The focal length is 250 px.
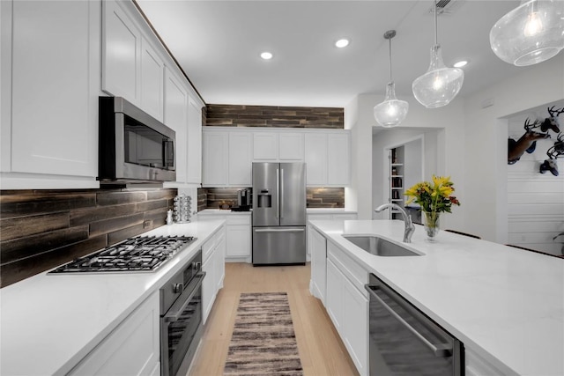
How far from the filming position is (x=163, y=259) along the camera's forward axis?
1.41m

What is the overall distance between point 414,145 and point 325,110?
344 cm

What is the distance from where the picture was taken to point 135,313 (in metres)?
0.99

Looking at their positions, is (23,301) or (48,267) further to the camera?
(48,267)

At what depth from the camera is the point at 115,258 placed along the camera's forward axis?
1.43 metres

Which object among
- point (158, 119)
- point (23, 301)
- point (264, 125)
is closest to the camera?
point (23, 301)

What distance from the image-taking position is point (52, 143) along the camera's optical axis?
100cm

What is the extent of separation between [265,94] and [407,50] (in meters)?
2.16

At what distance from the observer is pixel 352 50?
9.33ft

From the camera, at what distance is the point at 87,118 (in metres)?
1.22

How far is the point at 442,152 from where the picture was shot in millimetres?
4422

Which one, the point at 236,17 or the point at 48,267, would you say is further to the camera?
the point at 236,17

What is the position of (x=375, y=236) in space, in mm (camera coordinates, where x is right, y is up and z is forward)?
(792, -409, 2125)

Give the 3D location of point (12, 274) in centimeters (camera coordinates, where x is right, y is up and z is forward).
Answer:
(-120, -39, 113)

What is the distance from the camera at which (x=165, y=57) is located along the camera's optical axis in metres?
2.17

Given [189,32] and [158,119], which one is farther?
[189,32]

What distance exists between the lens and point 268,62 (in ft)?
10.2

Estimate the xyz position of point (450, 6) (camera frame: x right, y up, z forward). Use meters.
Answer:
(1.44, 1.55, 2.15)

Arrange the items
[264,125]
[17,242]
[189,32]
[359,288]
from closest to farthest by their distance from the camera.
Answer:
[17,242] < [359,288] < [189,32] < [264,125]

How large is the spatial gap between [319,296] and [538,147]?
494 cm

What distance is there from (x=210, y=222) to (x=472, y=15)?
3.37m

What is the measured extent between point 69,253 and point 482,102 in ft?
17.6

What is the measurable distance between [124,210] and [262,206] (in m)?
2.26
